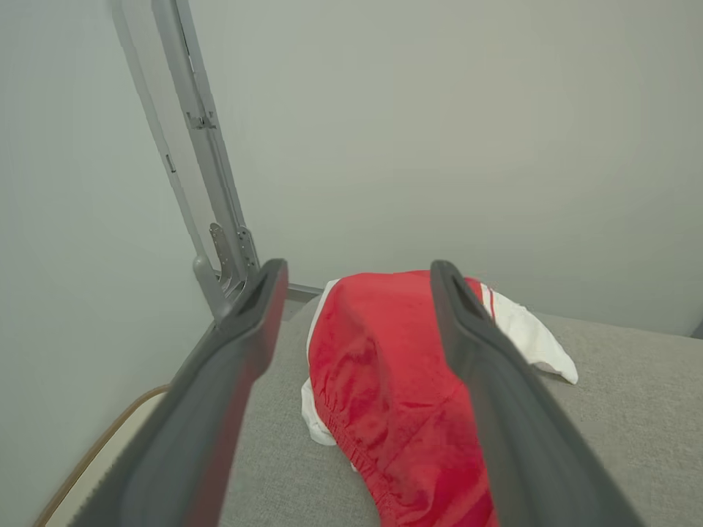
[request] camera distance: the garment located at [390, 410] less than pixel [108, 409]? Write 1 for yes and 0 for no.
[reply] 1
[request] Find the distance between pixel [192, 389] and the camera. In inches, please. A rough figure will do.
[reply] 3 in
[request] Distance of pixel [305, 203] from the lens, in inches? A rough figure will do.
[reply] 27 in
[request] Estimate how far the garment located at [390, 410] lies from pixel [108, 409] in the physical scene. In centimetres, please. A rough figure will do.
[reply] 48 cm
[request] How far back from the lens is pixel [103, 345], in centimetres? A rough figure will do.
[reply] 49 cm
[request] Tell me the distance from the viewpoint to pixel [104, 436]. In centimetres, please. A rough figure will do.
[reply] 49 cm
